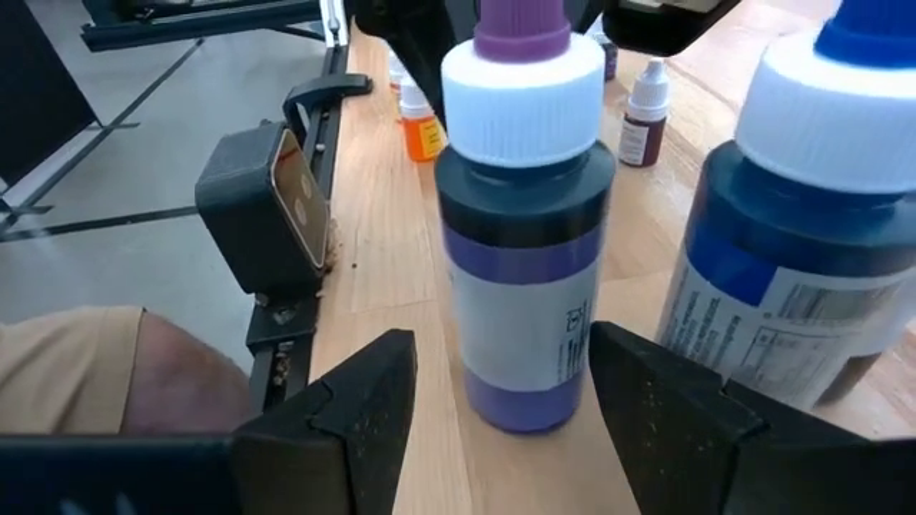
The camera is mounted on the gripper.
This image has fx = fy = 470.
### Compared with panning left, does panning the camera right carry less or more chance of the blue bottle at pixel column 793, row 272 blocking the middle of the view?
more

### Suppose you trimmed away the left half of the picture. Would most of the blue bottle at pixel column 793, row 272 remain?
yes

